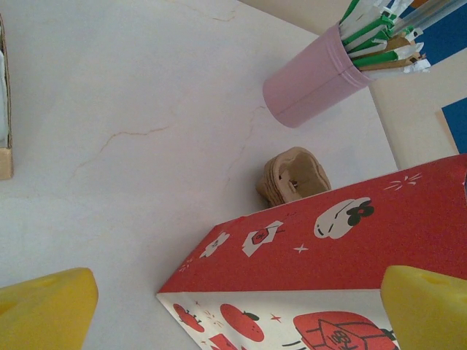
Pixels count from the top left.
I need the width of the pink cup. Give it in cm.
Approximately 9.5 cm

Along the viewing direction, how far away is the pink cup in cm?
Approximately 41.5 cm

